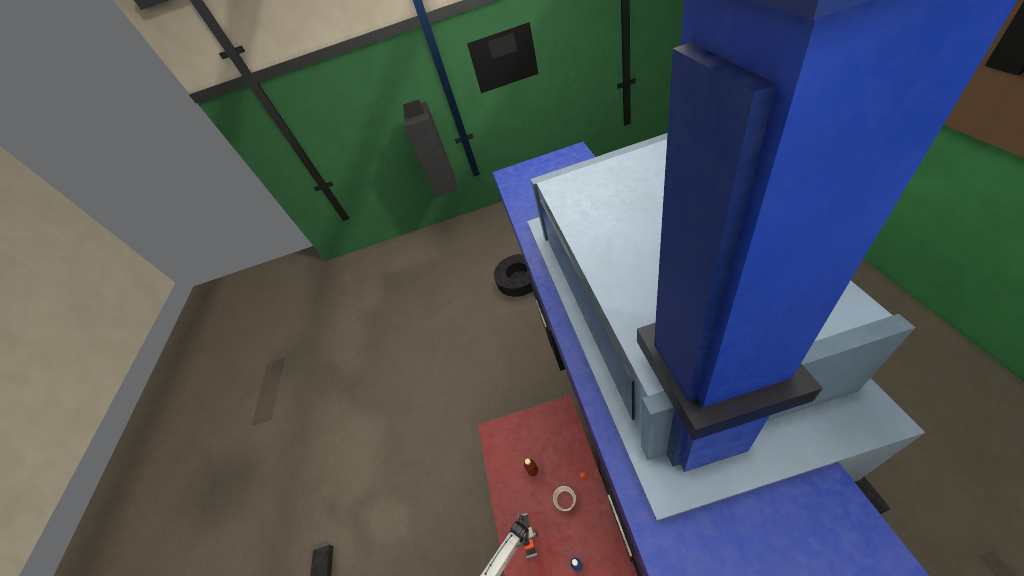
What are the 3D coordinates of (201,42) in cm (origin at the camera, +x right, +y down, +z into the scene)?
(-330.9, -261.6, 420.6)

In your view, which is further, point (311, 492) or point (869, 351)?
point (311, 492)

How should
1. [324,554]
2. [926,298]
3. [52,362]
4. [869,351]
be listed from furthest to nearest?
[52,362]
[926,298]
[324,554]
[869,351]

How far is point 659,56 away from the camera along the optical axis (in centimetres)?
538.5

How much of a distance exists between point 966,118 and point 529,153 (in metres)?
4.403

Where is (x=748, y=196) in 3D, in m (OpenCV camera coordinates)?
(0.367, -0.142, 0.613)

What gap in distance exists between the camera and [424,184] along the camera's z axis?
5921 millimetres

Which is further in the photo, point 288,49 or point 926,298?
point 288,49

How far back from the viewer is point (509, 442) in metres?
2.785

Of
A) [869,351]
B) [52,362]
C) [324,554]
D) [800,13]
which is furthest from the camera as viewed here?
[52,362]

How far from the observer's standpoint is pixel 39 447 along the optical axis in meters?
4.536

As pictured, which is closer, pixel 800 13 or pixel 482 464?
pixel 800 13

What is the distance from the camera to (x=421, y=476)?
12.388ft

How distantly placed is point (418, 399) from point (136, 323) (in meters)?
5.179

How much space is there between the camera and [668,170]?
2.548 ft

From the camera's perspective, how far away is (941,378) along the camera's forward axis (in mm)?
3315

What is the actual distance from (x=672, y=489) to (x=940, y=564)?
2702 millimetres

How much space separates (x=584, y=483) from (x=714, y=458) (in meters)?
1.221

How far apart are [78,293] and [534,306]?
631.7cm

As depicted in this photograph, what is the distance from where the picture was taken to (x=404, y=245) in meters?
6.256

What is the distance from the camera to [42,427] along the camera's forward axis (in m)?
4.621

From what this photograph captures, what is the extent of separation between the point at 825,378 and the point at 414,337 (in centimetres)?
426.3

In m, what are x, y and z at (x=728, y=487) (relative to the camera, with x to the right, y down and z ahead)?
(0.799, 0.736, 1.456)
